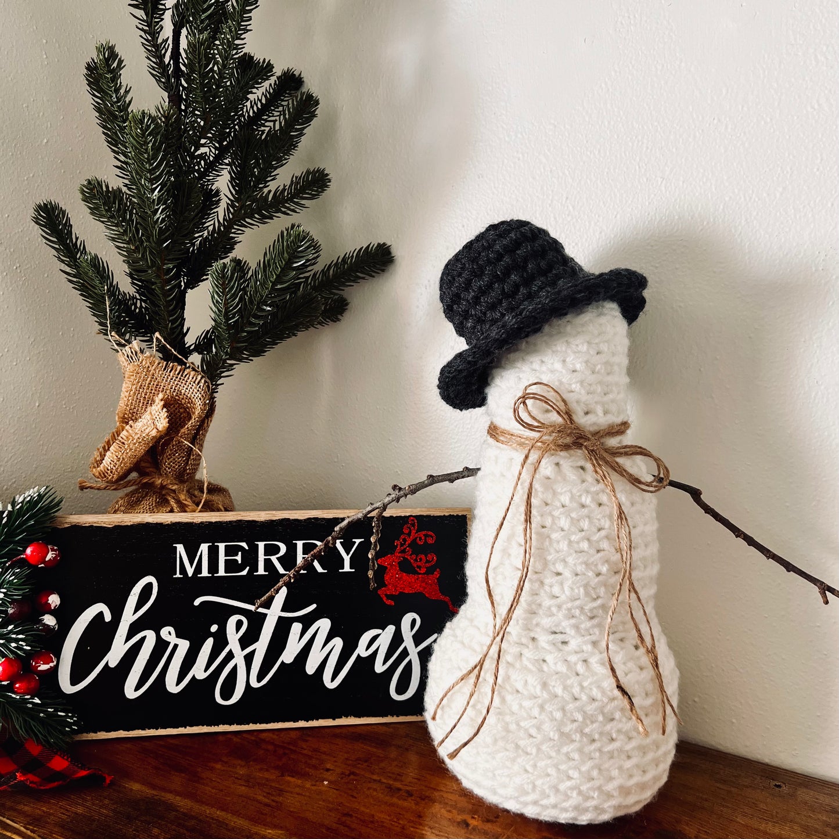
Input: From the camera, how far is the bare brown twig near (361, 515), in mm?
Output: It's 428 mm away.
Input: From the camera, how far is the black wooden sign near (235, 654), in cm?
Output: That's 45.5 cm.
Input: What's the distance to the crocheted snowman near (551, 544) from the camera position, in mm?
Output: Estimated at 376 mm.
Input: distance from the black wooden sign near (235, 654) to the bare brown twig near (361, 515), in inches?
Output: About 4.3 in apart.
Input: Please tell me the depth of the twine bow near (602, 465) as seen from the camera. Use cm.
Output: I'd estimate 37.4 cm.
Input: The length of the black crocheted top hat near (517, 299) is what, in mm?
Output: It's 100 mm long.
